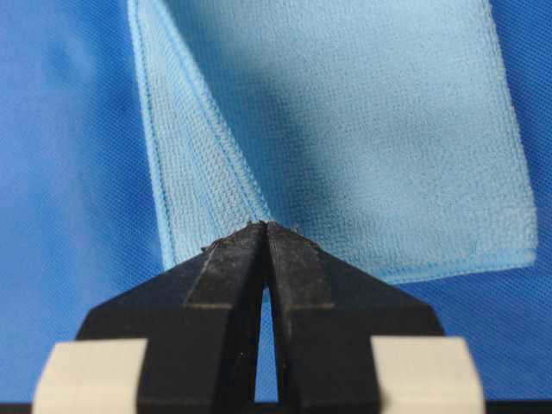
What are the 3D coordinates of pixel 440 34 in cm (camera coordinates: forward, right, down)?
(19.4, 5.8, -6.2)

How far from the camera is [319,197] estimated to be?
19.5cm

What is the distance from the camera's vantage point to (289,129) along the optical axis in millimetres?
196

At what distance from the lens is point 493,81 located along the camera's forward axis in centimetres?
19.1

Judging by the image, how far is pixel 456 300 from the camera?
0.195 m

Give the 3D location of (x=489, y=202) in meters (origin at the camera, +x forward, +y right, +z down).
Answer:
(0.188, 0.073, -0.004)

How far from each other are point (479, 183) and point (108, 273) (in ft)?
0.453

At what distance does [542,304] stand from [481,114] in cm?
6.8

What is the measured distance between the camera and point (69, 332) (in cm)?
21.5

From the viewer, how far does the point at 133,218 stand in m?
0.212

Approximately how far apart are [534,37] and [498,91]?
0.024m

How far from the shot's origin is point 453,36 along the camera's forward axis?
7.60 inches

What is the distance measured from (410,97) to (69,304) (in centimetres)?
14.8

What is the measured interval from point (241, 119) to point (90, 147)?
63 millimetres

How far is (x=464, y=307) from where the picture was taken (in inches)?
7.63

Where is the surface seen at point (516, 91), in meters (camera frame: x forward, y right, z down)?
(0.193, 0.084, -0.043)

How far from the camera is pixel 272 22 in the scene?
19.9 cm

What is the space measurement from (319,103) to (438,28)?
0.159 ft
